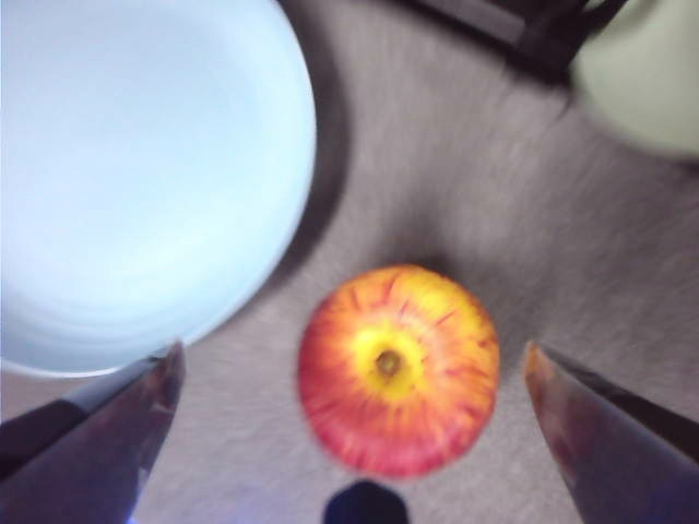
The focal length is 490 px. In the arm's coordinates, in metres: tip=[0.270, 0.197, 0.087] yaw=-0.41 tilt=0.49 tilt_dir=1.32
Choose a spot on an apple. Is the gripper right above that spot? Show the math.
Apple: pixel (398, 366)
Spot straight below the gripper: (362, 350)
Gap right in the picture ≈ 0.011 m
Gap up in the picture ≈ -0.004 m
Picture right, in the arm's axes = (cos(yaw), sin(yaw)) = (cos(-0.41), sin(-0.41)) = (0.917, -0.399)
Picture up, in the arm's axes = (-sin(yaw), cos(yaw)) = (0.399, 0.917)
Move = gap right × picture right + gap up × picture up = 0.011 × (0.917, -0.399) + (-0.004) × (0.399, 0.917) = (0.008, -0.008) m
Goal = tip + move = (0.270, 0.197) + (0.008, -0.008) = (0.278, 0.189) m
Length of the move = √(0.008² + (-0.008)²) = 0.011 m
Lined up (within 0.02 m)? 0.011 < 0.02, so yes
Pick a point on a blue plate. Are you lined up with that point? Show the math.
Blue plate: pixel (130, 164)
Spot straight below the gripper: (362, 350)
Gap right in the picture ≈ -0.112 m
Gap up in the picture ≈ 0.079 m
Picture right, in the arm's axes = (cos(yaw), sin(yaw)) = (cos(-0.41), sin(-0.41)) = (0.917, -0.399)
Picture up, in the arm's axes = (-sin(yaw), cos(yaw)) = (0.399, 0.917)
Move = gap right × picture right + gap up × picture up = -0.112 × (0.917, -0.399) + 0.079 × (0.399, 0.917) = (-0.071, 0.117) m
Goal = tip + move = (0.270, 0.197) + (-0.071, 0.117) = (0.199, 0.314) m
Length of the move = √((-0.071)² + 0.117²) = 0.137 m
Lined up (within 0.02 m)? 0.137 ≥ 0.02, so no
